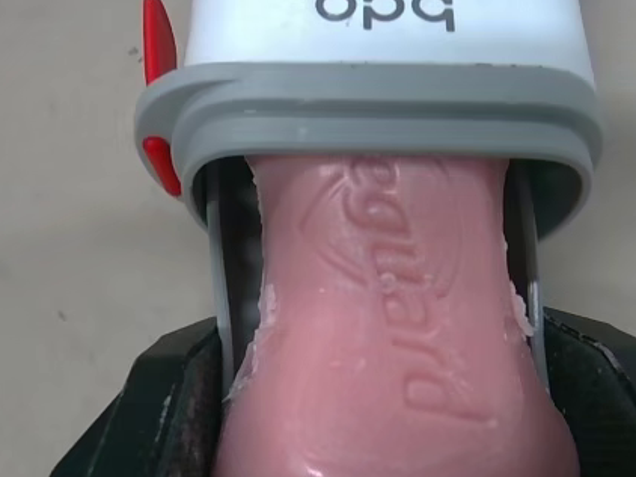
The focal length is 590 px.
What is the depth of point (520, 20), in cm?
8.5
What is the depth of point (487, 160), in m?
0.083
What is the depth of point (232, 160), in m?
0.097
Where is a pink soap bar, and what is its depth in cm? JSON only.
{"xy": [397, 462], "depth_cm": 6.8}
